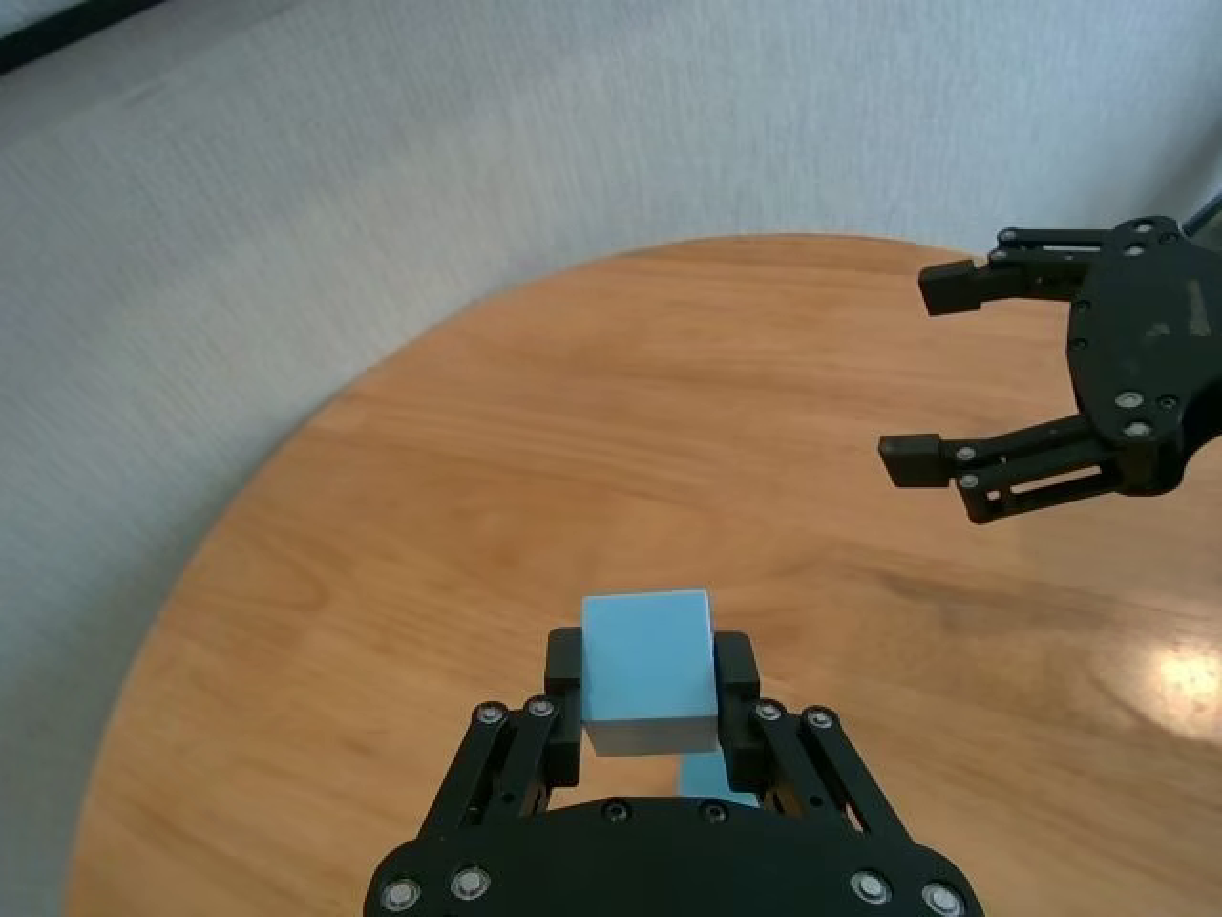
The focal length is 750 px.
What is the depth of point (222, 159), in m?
0.40
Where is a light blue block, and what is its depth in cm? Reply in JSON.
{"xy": [646, 671], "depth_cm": 16.2}
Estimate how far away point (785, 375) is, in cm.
42.5
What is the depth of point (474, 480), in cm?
43.1
